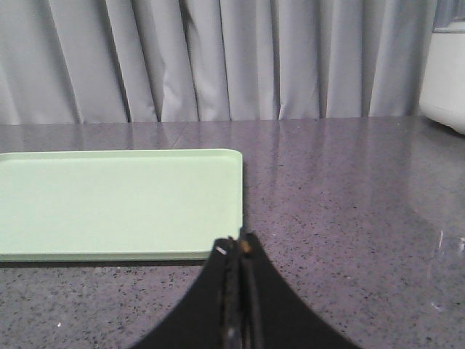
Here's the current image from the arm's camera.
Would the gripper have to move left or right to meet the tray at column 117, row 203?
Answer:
Left.
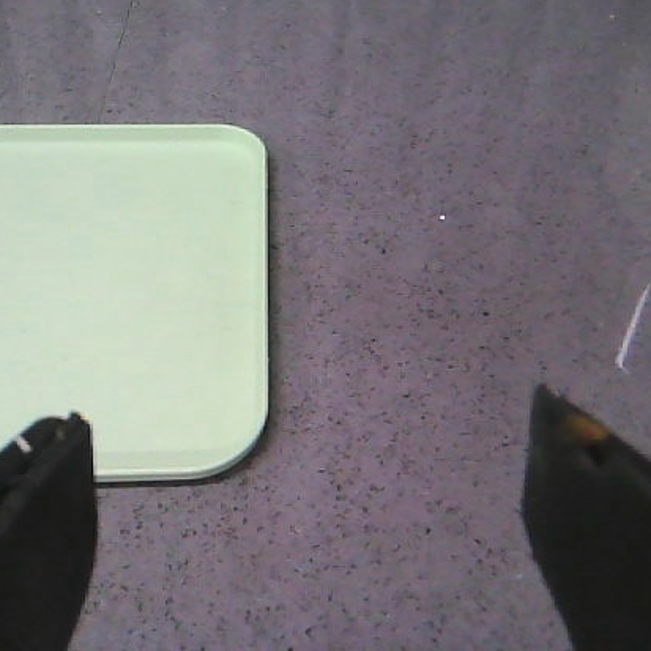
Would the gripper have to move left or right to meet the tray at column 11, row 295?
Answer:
Left.
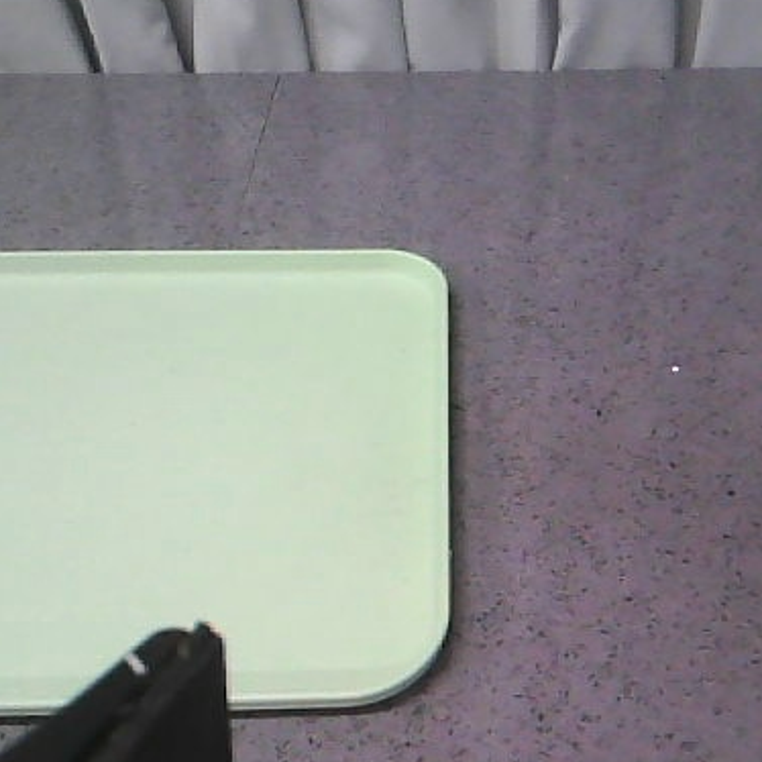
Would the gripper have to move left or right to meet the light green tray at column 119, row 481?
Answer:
Left.
